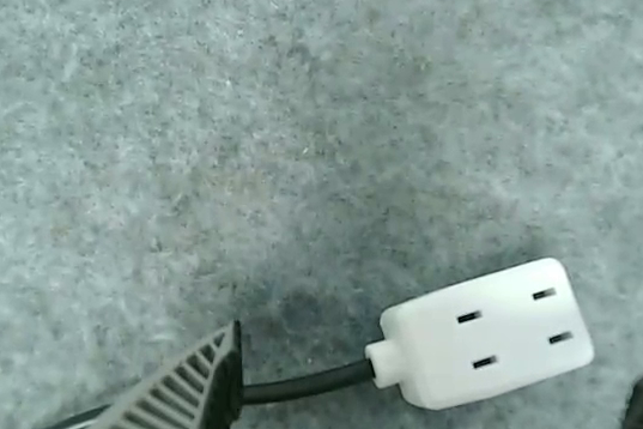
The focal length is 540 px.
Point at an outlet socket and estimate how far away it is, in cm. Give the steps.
Position in the image: (479, 333)
Endpoints: (374, 373), (579, 305)
Size in pixels = √((579 − 374)² + (373 − 305)²) = 216 px
Actual size ≈ 5.7 cm
Depth = focal length × actual size / size in pixels = 540 × 5.7 / 216 = 14.2 cm
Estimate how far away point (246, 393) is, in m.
0.140
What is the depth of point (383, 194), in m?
0.163
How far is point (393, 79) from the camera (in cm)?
17.1
